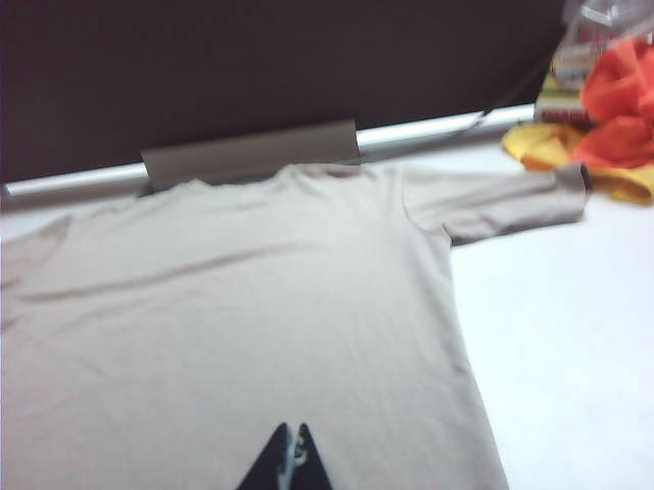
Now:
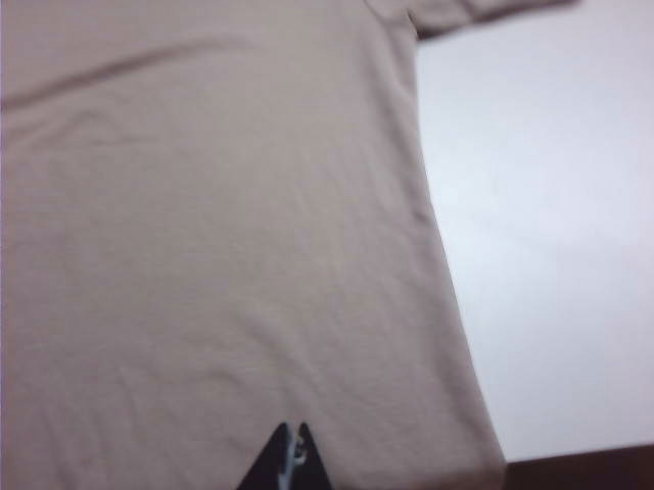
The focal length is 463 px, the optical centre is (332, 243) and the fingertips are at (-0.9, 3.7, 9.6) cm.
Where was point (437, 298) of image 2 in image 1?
[476, 436]
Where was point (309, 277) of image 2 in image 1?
[360, 415]
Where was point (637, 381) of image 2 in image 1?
out of view
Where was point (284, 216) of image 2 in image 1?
[340, 366]
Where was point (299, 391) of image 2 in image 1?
out of view
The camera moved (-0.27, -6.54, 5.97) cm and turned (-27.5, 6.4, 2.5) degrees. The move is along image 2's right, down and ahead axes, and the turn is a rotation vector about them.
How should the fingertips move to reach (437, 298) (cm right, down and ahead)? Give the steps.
In image 1: (476, 436)
Lens distortion: small
With the camera's turn undone = (476, 436) rotated by (27.5, -6.4, -2.5) degrees = (415, 197)
Shift in y = 197 - 298 = -101 px
Pixels from centre = 197 - 243 = -46 px
Depth = (focal length * move down - pixels from centre * move ahead) / shift = (463 * (-6.54) - (-46) * 5.97) / (-101) = (-3028.02 - (-274.62)) / (-101) = -2753.4 / (-101) = 27.3 cm
Right of the camera = (x - centre x) * depth / focal length = (437 - 332) * 27.3 / 463 = 6.2 cm
Down from the camera = (y - centre y) * depth / focal length = (298 - 243) * 27.3 / 463 = 3.2 cm
Offset = (right, down, depth) - fingertips = (6.2, 3.2, 27.3) - (-0.9, 3.7, 9.6) = (7.1, -0.5, 17.7) cm
Is that point where the fingertips would close? no
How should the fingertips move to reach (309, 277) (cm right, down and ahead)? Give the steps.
In image 1: (360, 415)
Lens distortion: small
With the camera's turn undone = (360, 415) rotated by (27.5, -6.4, -2.5) degrees = (309, 185)
Shift in y = 185 - 277 = -92 px
Pixels from centre = 185 - 243 = -58 px
Depth = (focal length * move down - pixels from centre * move ahead) / shift = (463 * (-6.54) - (-58) * 5.97) / (-92) = (-3028.02 - (-346.26)) / (-92) = -2681.76 / (-92) = 29.1 cm
Right of the camera = (x - centre x) * depth / focal length = (309 - 332) * 29.1 / 463 = -1.4 cm
Down from the camera = (y - centre y) * depth / focal length = (277 - 243) * 29.1 / 463 = 2.1 cm
Offset = (right, down, depth) - fingertips = (-1.4, 2.1, 29.1) - (-0.9, 3.7, 9.6) = (-0.5, -1.6, 19.5) cm
Is that point where the fingertips would close? no
